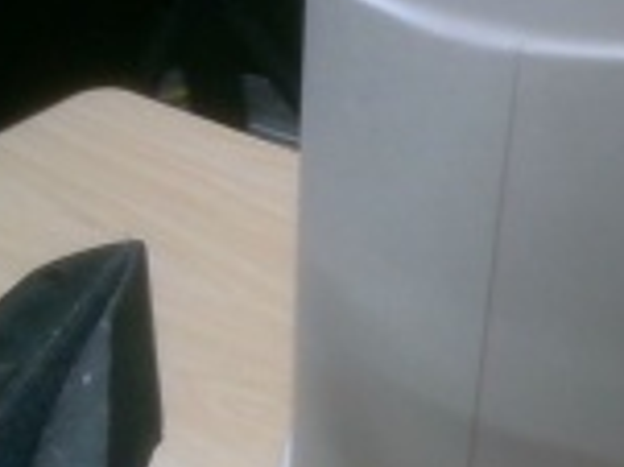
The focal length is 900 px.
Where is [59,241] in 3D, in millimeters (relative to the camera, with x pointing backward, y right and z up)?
(-470, -125, -4)

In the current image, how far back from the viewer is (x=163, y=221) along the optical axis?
18.74 inches

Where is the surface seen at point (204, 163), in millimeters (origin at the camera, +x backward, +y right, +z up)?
(-518, -59, 40)

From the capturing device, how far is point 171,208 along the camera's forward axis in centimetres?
48.4

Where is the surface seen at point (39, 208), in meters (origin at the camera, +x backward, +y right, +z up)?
(-0.493, -0.142, 0.013)

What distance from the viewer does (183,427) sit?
367 millimetres

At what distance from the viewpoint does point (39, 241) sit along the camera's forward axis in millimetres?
472

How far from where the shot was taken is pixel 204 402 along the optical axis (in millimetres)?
375

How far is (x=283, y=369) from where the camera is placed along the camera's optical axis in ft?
1.267

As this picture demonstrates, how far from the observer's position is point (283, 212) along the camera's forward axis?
0.474 m

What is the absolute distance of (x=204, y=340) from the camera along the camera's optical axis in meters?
0.404

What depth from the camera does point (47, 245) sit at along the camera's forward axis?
46.7 centimetres
